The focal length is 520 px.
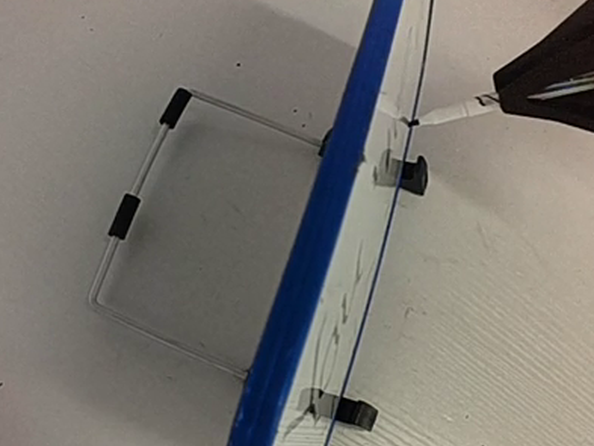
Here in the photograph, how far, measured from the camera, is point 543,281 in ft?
1.084

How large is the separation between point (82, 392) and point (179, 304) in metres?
0.075

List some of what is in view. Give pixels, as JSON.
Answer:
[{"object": "wire stand", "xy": [124, 216]}]

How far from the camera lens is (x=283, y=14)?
39.0cm

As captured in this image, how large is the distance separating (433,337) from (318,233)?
0.824ft

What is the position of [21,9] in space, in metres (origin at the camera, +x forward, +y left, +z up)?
(0.361, 0.225, 0.181)

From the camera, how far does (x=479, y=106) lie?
0.915ft

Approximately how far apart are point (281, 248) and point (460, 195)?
0.435ft

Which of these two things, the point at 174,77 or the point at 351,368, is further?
the point at 174,77

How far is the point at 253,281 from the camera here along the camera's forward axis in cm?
29.9

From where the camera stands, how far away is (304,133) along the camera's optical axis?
1.135 feet

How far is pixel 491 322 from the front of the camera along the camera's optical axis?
0.313 meters

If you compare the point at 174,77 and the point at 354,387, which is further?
the point at 174,77

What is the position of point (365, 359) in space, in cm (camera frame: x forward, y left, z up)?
(29.2, -4.0, -7.9)

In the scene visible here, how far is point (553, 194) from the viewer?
362 millimetres

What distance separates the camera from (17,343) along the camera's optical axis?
26.1 centimetres

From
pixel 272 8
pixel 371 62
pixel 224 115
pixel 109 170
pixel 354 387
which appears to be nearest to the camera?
pixel 371 62

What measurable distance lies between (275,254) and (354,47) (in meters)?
0.184
